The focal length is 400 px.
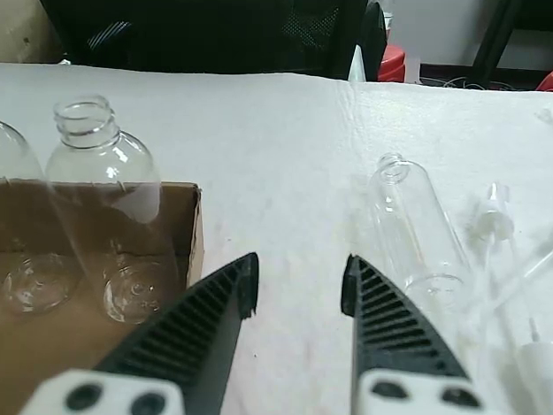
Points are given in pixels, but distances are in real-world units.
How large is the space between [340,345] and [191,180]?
0.16m

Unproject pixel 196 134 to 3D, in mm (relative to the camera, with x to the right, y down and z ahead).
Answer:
(-68, -62, 340)

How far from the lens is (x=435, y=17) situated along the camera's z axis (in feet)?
5.59

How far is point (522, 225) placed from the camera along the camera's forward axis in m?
0.28

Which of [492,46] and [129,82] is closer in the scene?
[129,82]

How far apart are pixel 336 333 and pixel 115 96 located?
0.974 feet

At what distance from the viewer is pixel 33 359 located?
0.633 ft

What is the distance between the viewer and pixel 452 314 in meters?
0.23

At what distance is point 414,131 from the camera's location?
365 millimetres

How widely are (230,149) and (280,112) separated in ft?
0.25

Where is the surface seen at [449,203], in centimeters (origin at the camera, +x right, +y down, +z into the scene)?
(12.8, -0.3, 29.5)

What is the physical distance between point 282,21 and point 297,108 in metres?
0.23

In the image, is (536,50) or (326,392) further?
(536,50)

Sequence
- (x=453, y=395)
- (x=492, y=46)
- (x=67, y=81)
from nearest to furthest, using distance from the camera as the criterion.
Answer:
(x=453, y=395) < (x=67, y=81) < (x=492, y=46)

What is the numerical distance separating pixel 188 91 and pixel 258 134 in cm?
9.9

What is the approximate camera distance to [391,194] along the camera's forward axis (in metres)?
0.30

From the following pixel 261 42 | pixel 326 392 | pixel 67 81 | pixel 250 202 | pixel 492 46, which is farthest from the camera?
pixel 492 46

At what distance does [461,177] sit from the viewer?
1.045 feet

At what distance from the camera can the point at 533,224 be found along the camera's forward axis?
28.3cm

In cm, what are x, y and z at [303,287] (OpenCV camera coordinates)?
(1.6, 4.7, 23.3)

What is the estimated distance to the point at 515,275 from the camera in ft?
0.81

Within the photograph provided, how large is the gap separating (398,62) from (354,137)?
1029mm
